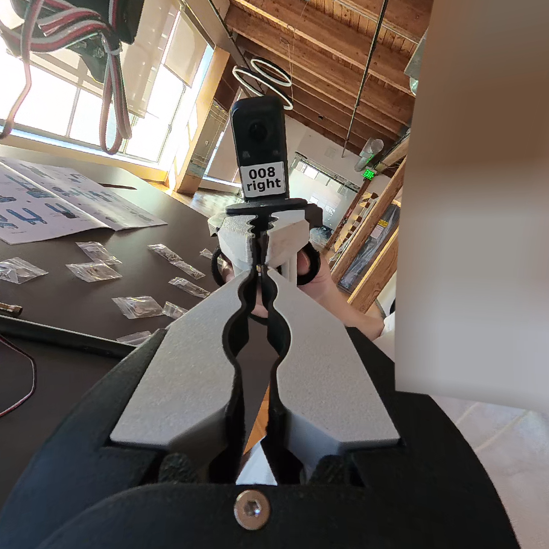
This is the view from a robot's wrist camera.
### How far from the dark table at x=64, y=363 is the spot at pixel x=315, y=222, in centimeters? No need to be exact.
25 centimeters

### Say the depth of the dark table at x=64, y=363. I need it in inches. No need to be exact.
10 inches

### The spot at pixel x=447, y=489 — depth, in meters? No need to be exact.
0.05 meters

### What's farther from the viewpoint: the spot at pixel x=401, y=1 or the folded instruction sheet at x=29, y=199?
The spot at pixel x=401, y=1

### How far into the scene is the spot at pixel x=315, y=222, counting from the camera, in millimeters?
229 millimeters

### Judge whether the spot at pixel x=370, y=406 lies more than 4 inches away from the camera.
No

